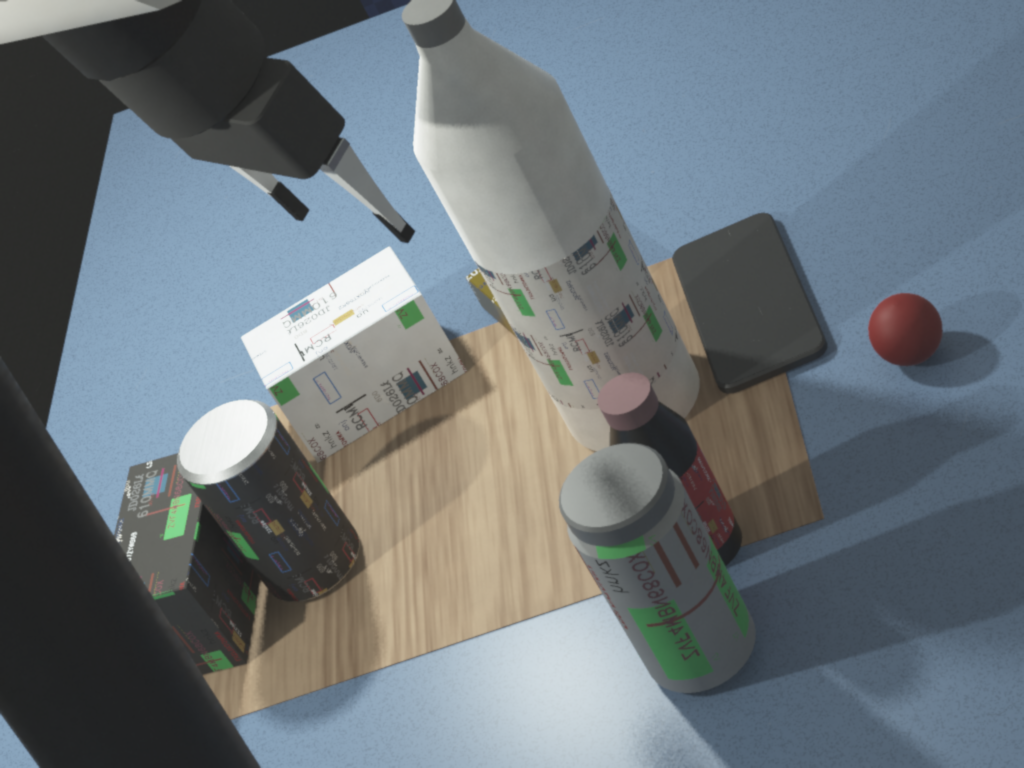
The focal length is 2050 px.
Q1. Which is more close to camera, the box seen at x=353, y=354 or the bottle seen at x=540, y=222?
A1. bottle

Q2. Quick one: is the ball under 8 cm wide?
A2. Yes.

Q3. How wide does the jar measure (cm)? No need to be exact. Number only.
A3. 6

